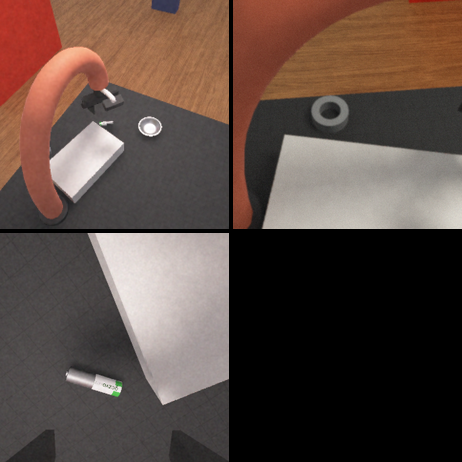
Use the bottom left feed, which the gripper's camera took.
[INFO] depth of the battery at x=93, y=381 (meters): 0.196
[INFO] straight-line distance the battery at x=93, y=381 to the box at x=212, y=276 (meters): 0.118
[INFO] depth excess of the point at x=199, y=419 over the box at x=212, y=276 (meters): 0.085
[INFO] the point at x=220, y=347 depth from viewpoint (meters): 0.156
